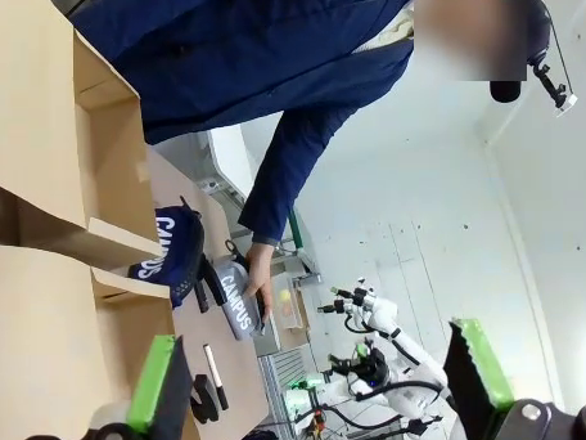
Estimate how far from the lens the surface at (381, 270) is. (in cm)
Estimated at 335.3 cm.
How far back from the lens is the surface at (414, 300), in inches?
Depth: 127.9 in.
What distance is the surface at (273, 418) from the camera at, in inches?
It's 78.0 in away.
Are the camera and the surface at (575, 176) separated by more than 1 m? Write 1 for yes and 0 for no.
1
